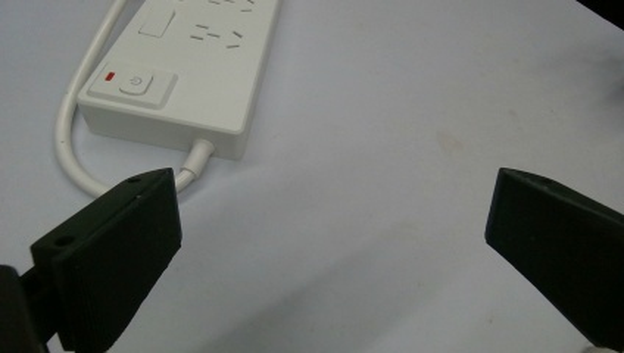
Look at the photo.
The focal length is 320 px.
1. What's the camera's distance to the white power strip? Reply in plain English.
In this image, the depth of the white power strip is roughly 7.2 inches.
